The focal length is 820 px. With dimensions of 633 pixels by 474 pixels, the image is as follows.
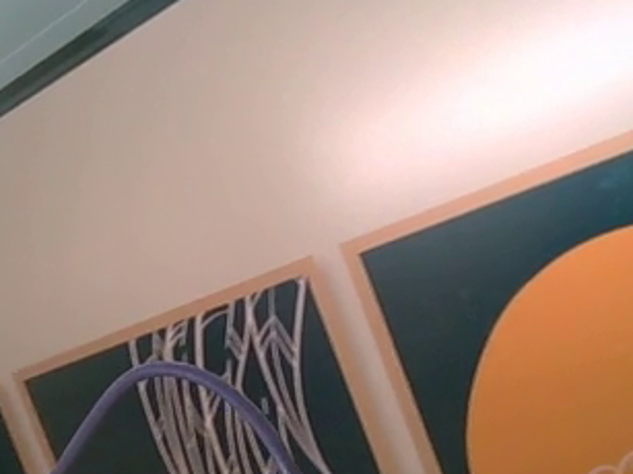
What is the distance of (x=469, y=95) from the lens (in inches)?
19.41

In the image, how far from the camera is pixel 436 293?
519mm

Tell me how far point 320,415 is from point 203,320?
0.376ft

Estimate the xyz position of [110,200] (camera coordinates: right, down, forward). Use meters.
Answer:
(-0.159, -0.027, 0.631)

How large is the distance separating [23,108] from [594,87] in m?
0.438

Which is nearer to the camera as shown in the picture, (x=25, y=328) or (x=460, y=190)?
(x=460, y=190)

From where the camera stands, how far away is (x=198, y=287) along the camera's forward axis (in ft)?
1.980

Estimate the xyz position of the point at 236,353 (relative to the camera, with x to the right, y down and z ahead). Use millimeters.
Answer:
(-59, 86, 596)

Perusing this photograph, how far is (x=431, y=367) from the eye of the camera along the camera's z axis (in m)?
0.527

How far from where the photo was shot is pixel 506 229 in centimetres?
49.2

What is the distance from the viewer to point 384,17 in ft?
1.675

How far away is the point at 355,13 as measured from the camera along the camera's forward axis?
1.704ft

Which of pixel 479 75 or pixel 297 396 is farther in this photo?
pixel 297 396

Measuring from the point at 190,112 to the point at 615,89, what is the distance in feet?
0.934

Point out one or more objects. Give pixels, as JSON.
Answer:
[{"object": "thin greyish-purple cable", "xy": [172, 369]}]

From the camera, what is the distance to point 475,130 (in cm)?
49.4

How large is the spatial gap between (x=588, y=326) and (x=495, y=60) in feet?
0.539

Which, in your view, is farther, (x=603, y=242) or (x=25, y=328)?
(x=25, y=328)
